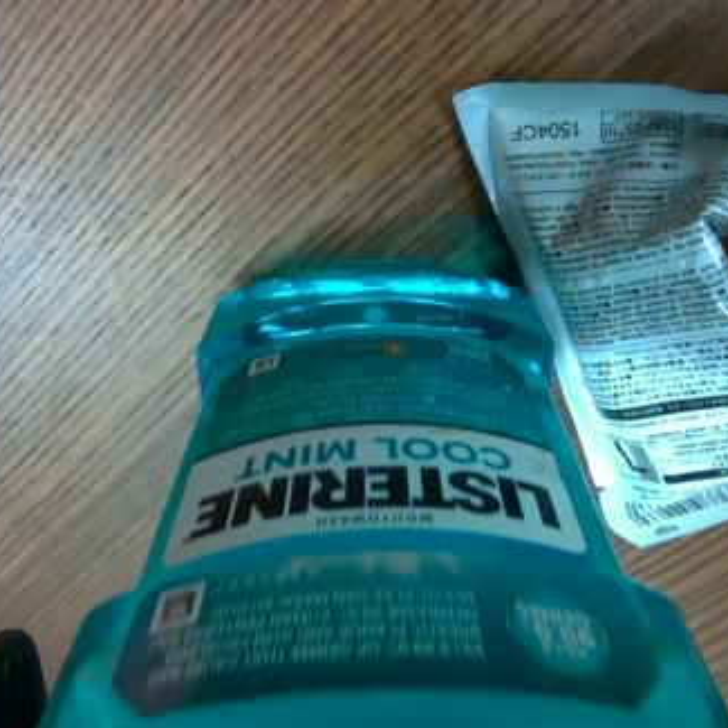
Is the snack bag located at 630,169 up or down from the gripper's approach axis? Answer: Move the gripper up.
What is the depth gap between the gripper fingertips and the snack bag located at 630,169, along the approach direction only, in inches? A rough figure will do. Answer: Roughly 3 in.
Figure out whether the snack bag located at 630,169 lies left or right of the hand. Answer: Confirmed: right.
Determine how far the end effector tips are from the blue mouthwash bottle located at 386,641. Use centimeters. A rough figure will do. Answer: 2 cm, roughly.
